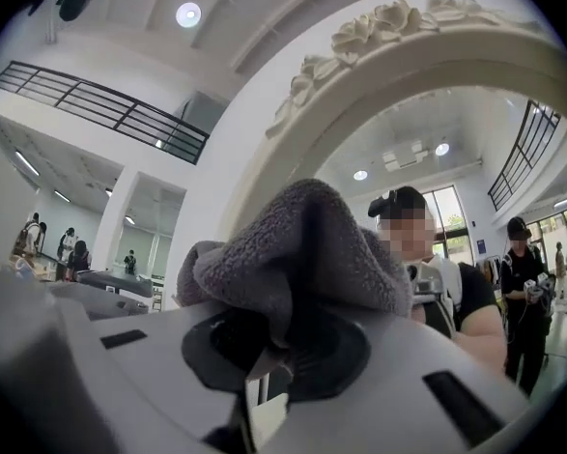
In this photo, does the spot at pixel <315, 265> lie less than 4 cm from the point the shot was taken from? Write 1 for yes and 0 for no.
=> 0
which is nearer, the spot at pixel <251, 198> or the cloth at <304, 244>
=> The cloth at <304, 244>.
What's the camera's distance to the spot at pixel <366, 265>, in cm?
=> 7.7 cm.
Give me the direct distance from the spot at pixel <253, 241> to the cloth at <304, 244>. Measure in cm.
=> 3.1 cm.
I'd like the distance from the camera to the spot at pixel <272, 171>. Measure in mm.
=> 138 mm.
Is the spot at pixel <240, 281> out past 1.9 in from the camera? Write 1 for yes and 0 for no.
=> 1
